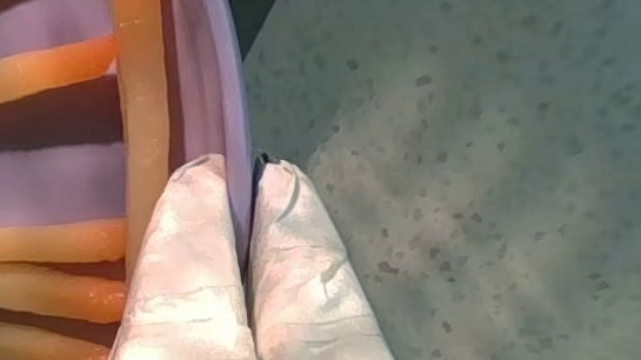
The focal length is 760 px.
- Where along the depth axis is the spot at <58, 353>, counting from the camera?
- It's roughly 15.3 centimetres from the lens.
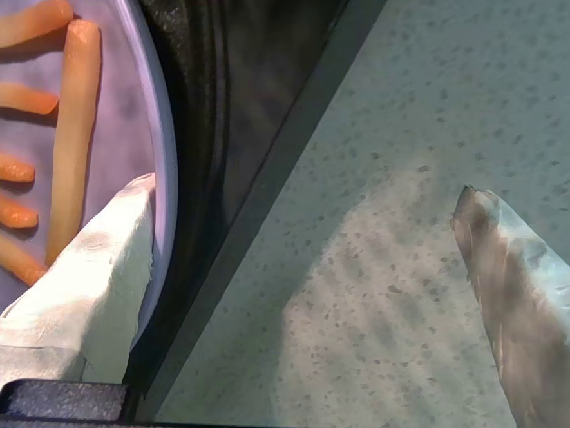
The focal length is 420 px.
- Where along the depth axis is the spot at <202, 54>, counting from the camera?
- It's roughly 12.2 centimetres from the lens.
